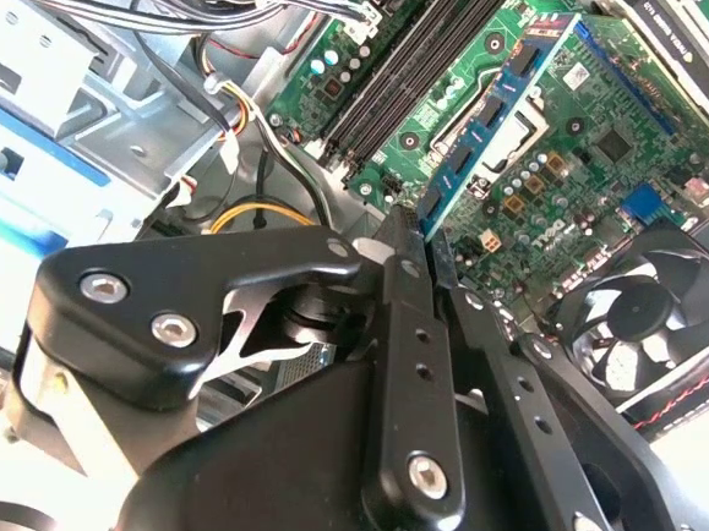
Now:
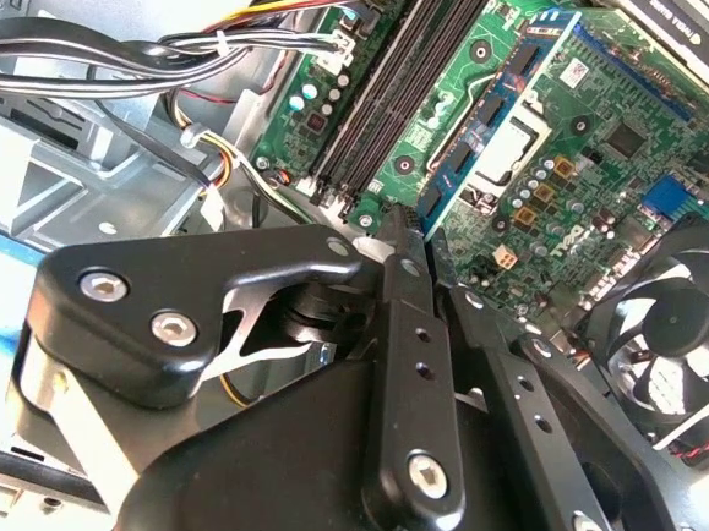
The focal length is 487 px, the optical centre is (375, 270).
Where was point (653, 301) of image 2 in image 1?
[619, 293]
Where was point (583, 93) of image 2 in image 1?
[582, 96]
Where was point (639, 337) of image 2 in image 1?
[603, 324]
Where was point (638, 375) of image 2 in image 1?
[597, 359]
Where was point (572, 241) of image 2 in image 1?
[553, 234]
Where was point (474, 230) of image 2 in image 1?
[465, 212]
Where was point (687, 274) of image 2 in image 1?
[653, 273]
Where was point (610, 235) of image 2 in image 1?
[588, 232]
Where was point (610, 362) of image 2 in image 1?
[574, 345]
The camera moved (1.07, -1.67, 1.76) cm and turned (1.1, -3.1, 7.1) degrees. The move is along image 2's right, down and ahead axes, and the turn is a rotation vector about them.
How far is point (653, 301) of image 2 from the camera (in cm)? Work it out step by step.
Same point in image 1: (619, 293)
Lens distortion: small
Corrected for the turn = (619, 293) rotated by (-1.1, 3.1, -7.1) degrees = (655, 270)
Shift in y = 270 - 301 = -31 px
Pixels from centre = 270 - 270 = 0 px
Depth = (focal length · move down - pixels from centre · move ahead) / shift = (487 · (-1.67) - 0 · 1.76) / (-31) = (-813.29 - 0) / (-31) = -813.29 / (-31) = 26.2 cm
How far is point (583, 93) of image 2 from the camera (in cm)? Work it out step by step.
Same point in image 1: (582, 96)
Lens distortion: small
Corrected for the turn = (582, 96) rotated by (-1.1, 3.1, -7.1) degrees = (589, 76)
Shift in y = 76 - 93 = -17 px
Pixels from centre = 76 - 270 = -194 px
Depth = (focal length · move down - pixels from centre · move ahead) / shift = (487 · (-1.67) - (-194) · 1.76) / (-17) = (-813.29 - (-341.44)) / (-17) = -471.85 / (-17) = 27.8 cm
